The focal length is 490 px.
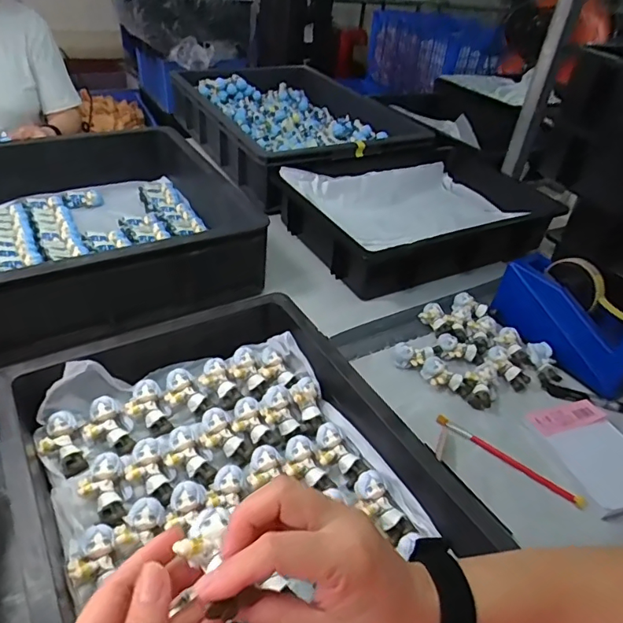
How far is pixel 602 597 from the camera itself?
0.916 feet

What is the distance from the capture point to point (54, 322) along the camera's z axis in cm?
59.8

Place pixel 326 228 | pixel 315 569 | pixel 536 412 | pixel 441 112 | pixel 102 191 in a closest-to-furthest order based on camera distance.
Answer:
1. pixel 315 569
2. pixel 536 412
3. pixel 326 228
4. pixel 102 191
5. pixel 441 112

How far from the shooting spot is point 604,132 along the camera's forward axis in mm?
585

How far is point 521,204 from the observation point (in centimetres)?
82.8

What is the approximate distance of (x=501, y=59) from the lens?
5.567ft

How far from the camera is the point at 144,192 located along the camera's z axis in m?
0.89

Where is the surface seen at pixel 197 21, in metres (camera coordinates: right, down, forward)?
(-0.424, -1.081, 1.843)

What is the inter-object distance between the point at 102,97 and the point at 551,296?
2.15 metres

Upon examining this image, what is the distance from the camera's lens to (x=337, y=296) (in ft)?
2.50

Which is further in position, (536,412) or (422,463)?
(536,412)

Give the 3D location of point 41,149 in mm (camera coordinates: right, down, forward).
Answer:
(-437, -263, 799)

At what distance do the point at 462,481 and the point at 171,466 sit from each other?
290mm

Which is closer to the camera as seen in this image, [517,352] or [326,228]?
[517,352]

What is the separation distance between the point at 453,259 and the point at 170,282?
0.43 metres

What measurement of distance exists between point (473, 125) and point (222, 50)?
3.965ft

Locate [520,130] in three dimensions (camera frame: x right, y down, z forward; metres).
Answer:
(0.361, -0.313, 0.854)

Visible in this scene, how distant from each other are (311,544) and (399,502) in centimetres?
22.0

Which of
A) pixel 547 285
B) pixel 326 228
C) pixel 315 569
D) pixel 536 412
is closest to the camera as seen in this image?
pixel 315 569

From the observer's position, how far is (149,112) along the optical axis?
2.19m

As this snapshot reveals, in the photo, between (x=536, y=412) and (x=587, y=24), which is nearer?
(x=536, y=412)

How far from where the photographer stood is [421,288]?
745mm

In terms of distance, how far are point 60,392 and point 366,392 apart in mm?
298
